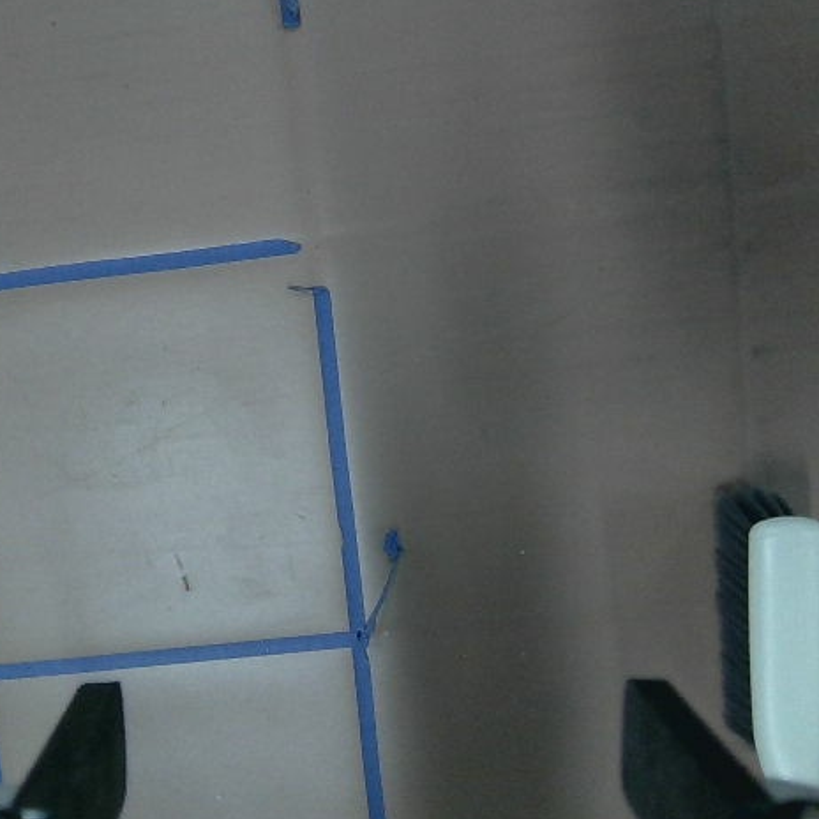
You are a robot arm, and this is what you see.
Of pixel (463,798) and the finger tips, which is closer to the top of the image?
The finger tips.
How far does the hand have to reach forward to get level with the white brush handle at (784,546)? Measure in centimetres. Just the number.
26.4
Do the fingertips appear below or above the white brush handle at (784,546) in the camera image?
Below.
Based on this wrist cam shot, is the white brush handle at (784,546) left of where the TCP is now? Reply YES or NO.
NO.
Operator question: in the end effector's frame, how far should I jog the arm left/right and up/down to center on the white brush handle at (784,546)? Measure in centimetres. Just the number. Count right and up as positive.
[22.9, -4.6]
